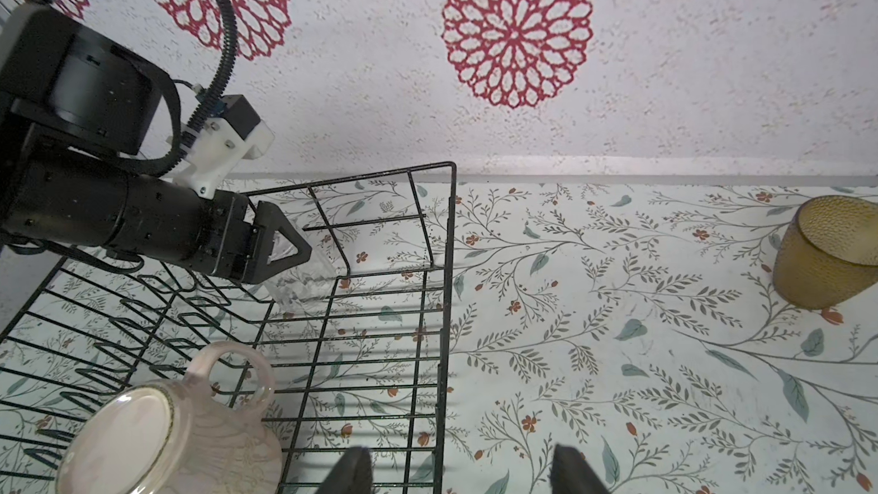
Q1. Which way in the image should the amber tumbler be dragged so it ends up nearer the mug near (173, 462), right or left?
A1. left

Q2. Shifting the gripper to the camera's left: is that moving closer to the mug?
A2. yes

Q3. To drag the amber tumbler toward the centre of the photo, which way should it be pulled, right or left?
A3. left

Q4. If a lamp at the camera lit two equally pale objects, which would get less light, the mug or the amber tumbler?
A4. the amber tumbler

